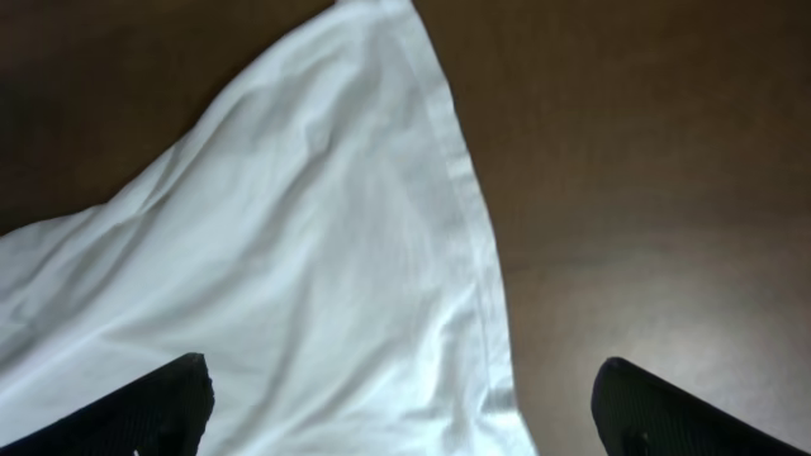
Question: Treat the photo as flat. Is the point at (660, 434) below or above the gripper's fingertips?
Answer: below

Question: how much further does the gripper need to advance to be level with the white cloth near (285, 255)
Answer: 21.6 centimeters

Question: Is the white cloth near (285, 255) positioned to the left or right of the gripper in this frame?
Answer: left

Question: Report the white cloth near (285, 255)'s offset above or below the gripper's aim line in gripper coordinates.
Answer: down: 8.6 centimeters

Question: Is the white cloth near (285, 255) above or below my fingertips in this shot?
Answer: above

